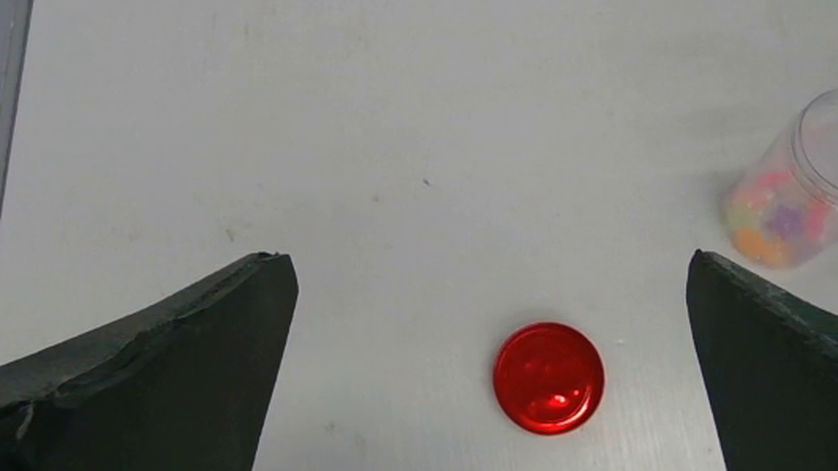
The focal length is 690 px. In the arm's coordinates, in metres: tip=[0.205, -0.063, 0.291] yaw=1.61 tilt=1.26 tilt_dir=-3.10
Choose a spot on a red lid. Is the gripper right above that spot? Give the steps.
Red lid: pixel (546, 370)
Going straight down, the gripper lands at: (504, 387)
Gap right in the image ≈ 0.024 m
Gap up in the image ≈ 0.009 m
Image right, in the arm's axes = (cos(yaw), sin(yaw)) = (cos(1.61), sin(1.61)) = (-0.039, 0.999)
Image up, in the arm's axes = (-sin(yaw), cos(yaw)) = (-0.999, -0.039)
Move = gap right × image right + gap up × image up = 0.024 × (-0.039, 0.999) + 0.009 × (-0.999, -0.039) = (-0.010, 0.024) m
Goal = tip + move = (0.205, -0.063) + (-0.010, 0.024) = (0.195, -0.039) m
Length of the move = √((-0.010)² + 0.024²) = 0.026 m
Lined up (within 0.02 m)? 0.026 ≥ 0.02, so no
